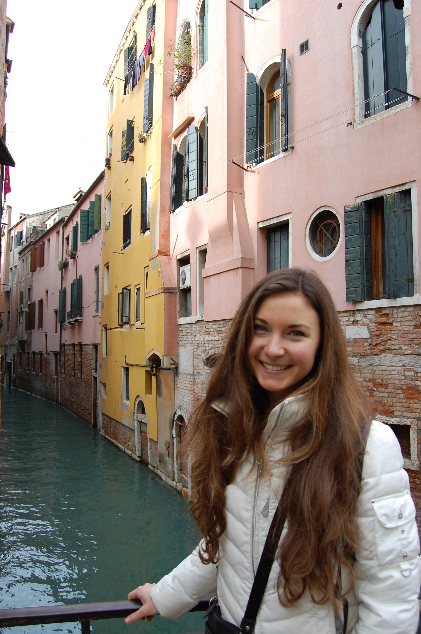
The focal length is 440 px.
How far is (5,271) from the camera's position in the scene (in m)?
35.2

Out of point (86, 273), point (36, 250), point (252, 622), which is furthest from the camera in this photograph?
point (36, 250)

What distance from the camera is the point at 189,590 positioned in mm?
1451

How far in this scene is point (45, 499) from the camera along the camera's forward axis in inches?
371

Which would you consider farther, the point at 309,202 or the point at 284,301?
the point at 309,202

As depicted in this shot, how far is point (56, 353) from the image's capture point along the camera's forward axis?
23016 mm

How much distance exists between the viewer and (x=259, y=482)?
1191 millimetres

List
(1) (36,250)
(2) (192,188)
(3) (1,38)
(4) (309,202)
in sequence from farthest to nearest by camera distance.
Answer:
(1) (36,250)
(2) (192,188)
(3) (1,38)
(4) (309,202)

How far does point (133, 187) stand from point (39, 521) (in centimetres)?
880

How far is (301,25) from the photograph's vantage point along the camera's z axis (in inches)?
243

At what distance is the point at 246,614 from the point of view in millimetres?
1130

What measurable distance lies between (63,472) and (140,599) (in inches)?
421

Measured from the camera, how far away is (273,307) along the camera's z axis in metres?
1.23

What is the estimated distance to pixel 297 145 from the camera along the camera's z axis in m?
6.20

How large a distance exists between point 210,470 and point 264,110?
689 centimetres

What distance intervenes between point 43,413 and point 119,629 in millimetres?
16213

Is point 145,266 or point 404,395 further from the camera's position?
point 145,266

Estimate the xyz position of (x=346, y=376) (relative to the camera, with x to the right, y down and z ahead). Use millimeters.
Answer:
(375, 165, 1221)

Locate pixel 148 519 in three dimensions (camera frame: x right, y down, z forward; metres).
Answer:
(-1.15, 3.74, 8.16)

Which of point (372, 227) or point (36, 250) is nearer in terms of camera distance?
point (372, 227)

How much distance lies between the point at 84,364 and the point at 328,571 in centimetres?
1787

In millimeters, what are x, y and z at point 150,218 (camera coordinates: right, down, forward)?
(-1507, -2468, 11102)

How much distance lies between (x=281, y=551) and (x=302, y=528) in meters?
0.08
